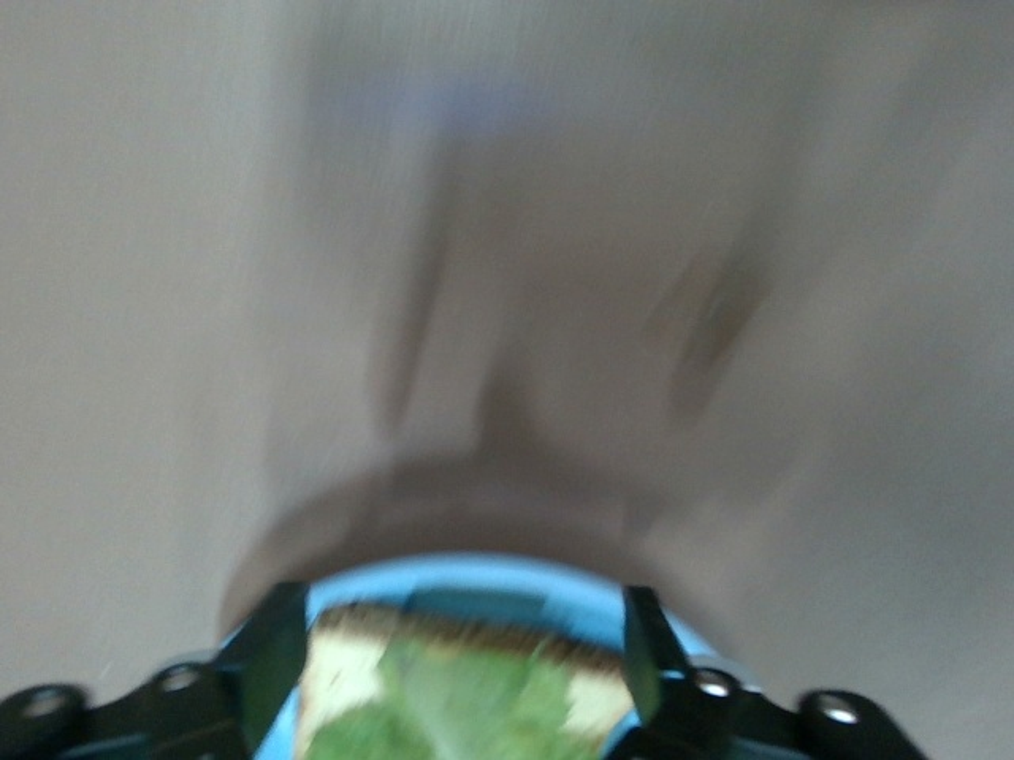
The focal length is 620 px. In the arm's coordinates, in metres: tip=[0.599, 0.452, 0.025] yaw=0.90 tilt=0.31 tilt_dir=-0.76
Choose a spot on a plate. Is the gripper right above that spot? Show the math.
Plate: pixel (476, 578)
Where the gripper would land: (474, 569)
Error right in the image ≈ 0.000 m
Error up in the image ≈ -0.002 m
Image right, in the arm's axes = (cos(yaw), sin(yaw)) = (cos(0.90), sin(0.90)) = (0.622, 0.783)
Image up, in the arm's axes = (-sin(yaw), cos(yaw)) = (-0.783, 0.622)
Move = error right × image right + error up × image up = 0.000 × (0.622, 0.783) + (-0.002) × (-0.783, 0.622) = (0.002, -0.001) m
Goal = tip + move = (0.599, 0.452) + (0.002, -0.001) = (0.601, 0.451) m
Length of the move = √(0.002² + (-0.001)²) = 0.002 m
Lined up (within 0.02 m)? 0.002 < 0.02, so yes
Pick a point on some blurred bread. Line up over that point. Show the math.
Blurred bread: pixel (341, 673)
Where the gripper would land: (474, 569)
Error right in the image ≈ -0.041 m
Error up in the image ≈ -0.034 m
Image right, in the arm's axes = (cos(yaw), sin(yaw)) = (cos(0.90), sin(0.90)) = (0.622, 0.783)
Image up, in the arm's axes = (-sin(yaw), cos(yaw)) = (-0.783, 0.622)
Move = error right × image right + error up × image up = -0.041 × (0.622, 0.783) + (-0.034) × (-0.783, 0.622) = (0.001, -0.053) m
Goal = tip + move = (0.599, 0.452) + (0.001, -0.053) = (0.600, 0.399) m
Length of the move = √(0.001² + (-0.053)²) = 0.053 m
Lined up before moving (within 0.02 m)? 0.053 ≥ 0.02, so no
